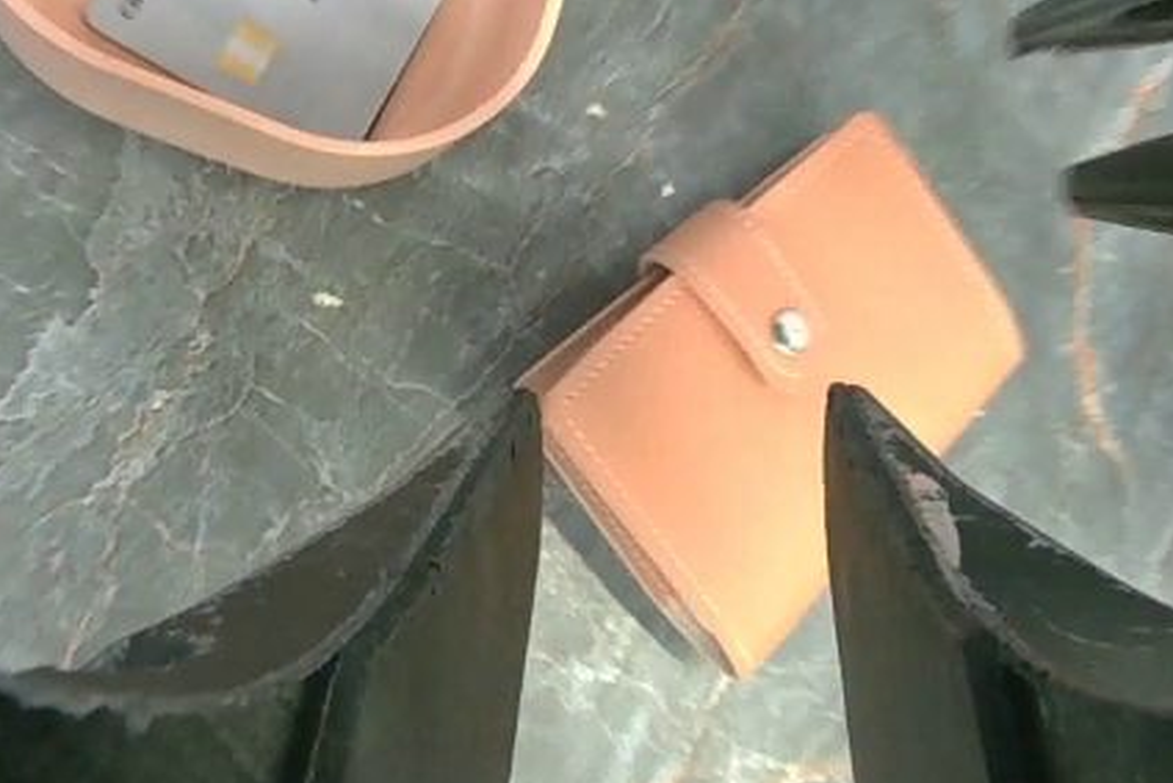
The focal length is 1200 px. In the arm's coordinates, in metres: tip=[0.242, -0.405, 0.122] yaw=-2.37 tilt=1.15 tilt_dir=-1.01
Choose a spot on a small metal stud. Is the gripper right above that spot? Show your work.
Small metal stud: pixel (792, 333)
Going straight down, the gripper lands at: (458, 463)
Gap right in the picture: about 0.061 m
Gap up in the picture: about 0.026 m
Picture right, in the arm's axes = (cos(yaw), sin(yaw)) = (cos(-2.37), sin(-2.37)) = (-0.717, -0.697)
Picture up, in the arm's axes = (-sin(yaw), cos(yaw)) = (0.697, -0.717)
Move = gap right * picture right + gap up * picture up = 0.061 * (-0.717, -0.697) + 0.026 * (0.697, -0.717) = (-0.026, -0.061) m
New position = tip + move = (0.242, -0.405) + (-0.026, -0.061) = (0.216, -0.466) m
Distance to move = sqrt((-0.026)^2 + (-0.061)^2) = 0.066 m
Lined up (within 0.02 m)? 0.066 >= 0.02, so no
